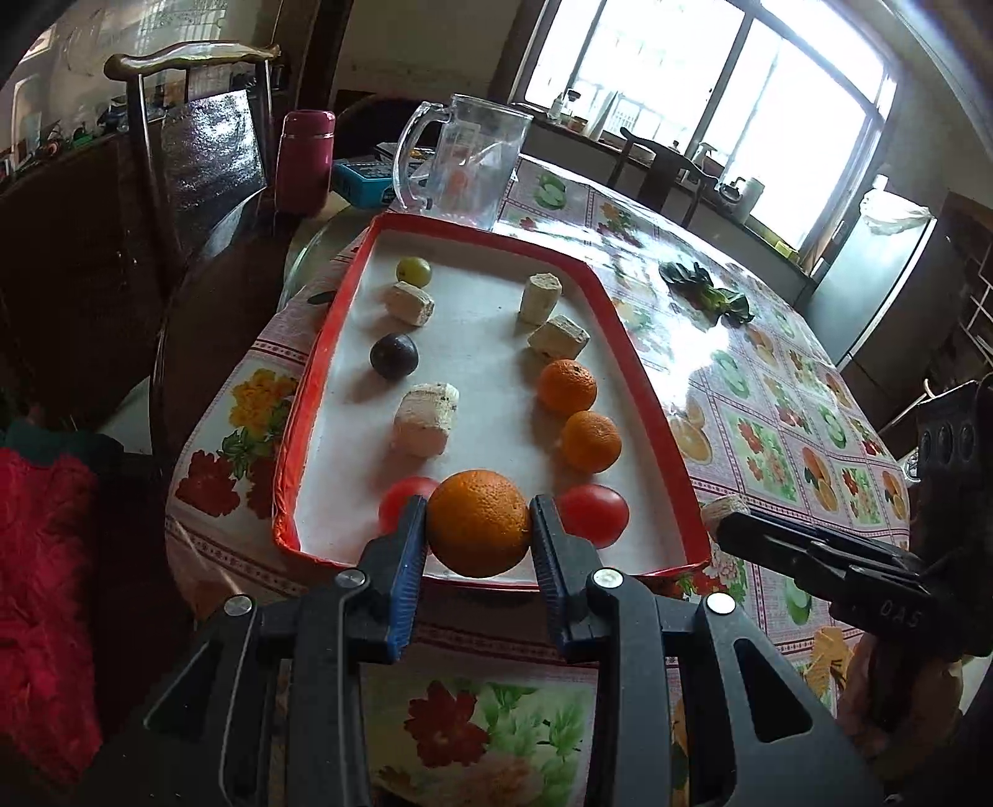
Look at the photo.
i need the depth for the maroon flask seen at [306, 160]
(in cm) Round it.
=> about 34 cm
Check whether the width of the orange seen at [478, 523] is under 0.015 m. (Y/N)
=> N
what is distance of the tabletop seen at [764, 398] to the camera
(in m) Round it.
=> about 0.36 m
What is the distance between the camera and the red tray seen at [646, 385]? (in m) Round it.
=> about 0.24 m
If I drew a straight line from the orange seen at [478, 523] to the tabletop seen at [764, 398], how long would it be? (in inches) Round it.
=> about 17 in
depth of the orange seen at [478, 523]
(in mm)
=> about 101 mm
